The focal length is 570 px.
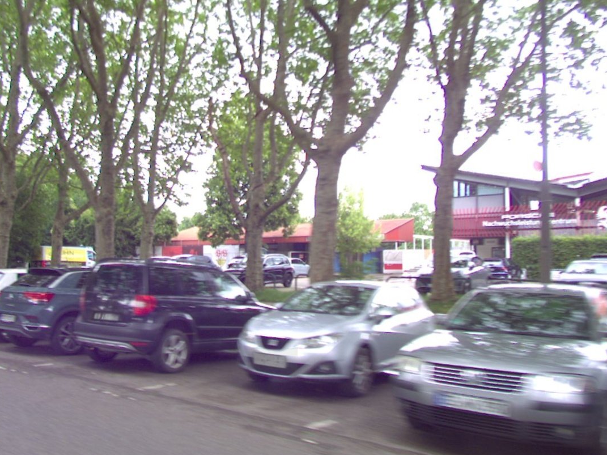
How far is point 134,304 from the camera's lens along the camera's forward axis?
781 cm

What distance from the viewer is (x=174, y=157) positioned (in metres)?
29.5

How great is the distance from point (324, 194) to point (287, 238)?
37738mm

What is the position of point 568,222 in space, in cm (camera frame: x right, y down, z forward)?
(1594, -24, 3701)

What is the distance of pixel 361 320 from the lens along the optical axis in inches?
286

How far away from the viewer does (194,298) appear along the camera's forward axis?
8.56m

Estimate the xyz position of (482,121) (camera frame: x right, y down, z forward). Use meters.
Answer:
(6.63, -3.86, 22.59)

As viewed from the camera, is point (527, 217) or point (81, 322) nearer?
point (81, 322)

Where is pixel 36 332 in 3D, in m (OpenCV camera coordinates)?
(-4.46, 1.70, 8.91)

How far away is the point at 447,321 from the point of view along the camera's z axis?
642 centimetres

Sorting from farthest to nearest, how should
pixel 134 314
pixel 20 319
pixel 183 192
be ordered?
1. pixel 183 192
2. pixel 20 319
3. pixel 134 314

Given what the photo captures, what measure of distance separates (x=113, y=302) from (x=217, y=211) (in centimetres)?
3906

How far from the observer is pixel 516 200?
134 ft

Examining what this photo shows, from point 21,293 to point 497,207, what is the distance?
35.7 meters

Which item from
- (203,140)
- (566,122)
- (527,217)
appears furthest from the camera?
(527,217)

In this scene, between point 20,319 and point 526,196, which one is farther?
point 526,196

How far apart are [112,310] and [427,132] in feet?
67.1

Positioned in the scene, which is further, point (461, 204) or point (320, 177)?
point (461, 204)

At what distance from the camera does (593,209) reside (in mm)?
36567

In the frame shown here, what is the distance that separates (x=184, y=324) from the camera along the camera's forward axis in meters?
8.49

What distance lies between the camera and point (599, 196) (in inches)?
1507

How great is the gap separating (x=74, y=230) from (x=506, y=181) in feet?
145

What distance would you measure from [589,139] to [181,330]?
751 inches
